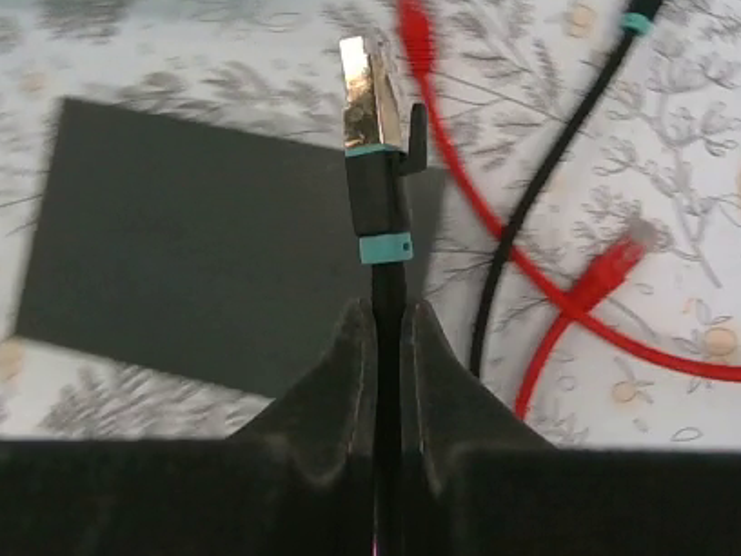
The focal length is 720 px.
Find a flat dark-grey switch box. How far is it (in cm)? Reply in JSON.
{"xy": [220, 246], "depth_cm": 27.4}
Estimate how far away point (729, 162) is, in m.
0.282
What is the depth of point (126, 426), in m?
0.297
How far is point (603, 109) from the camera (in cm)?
28.8
